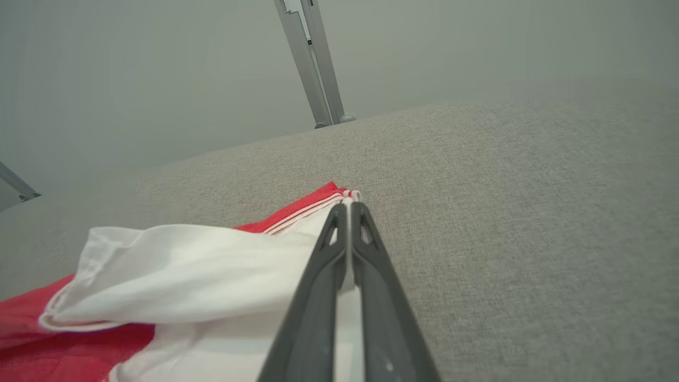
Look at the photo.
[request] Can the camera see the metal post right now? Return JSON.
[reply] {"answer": true}
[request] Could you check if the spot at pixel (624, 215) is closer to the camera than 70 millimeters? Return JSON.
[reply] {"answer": false}
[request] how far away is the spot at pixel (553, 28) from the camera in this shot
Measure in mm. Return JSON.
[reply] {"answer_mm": 482}
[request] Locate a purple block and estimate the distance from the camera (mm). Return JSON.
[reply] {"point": null, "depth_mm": null}
